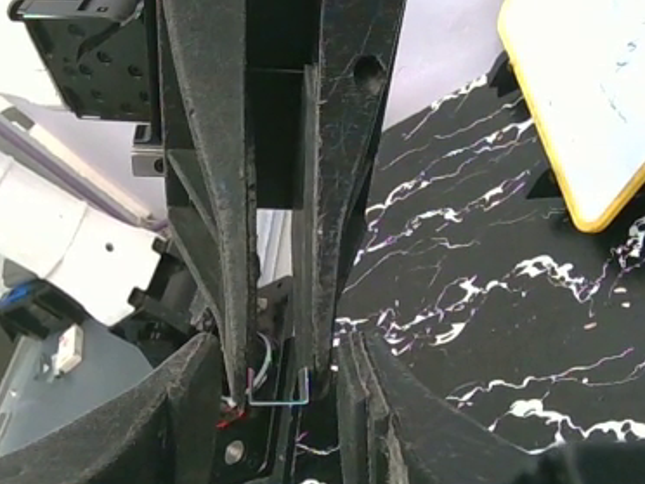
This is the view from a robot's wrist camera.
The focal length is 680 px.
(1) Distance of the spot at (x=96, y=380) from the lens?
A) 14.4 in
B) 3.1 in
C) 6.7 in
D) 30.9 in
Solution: D
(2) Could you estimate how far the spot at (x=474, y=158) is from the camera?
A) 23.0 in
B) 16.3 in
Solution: A
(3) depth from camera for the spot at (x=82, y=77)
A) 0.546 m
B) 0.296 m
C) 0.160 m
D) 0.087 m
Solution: B
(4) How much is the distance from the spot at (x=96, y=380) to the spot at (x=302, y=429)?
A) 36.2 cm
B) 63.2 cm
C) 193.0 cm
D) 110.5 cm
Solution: A
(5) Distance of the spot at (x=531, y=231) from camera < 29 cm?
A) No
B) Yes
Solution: A
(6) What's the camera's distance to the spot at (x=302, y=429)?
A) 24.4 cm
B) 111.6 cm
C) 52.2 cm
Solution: C
